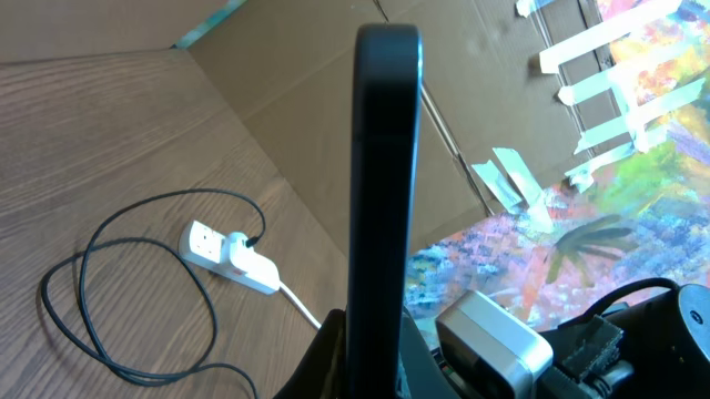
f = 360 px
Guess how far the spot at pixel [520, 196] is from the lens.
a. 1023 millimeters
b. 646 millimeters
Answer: a
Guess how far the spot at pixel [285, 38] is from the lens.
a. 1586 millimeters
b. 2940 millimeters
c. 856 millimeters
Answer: c
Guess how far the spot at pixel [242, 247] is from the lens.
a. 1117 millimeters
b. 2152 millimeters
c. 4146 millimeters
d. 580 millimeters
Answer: d
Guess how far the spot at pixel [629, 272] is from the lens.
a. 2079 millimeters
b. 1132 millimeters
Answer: b
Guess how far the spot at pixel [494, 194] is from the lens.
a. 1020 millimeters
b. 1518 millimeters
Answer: a
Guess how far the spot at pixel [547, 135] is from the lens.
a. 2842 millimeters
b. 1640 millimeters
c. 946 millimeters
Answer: c
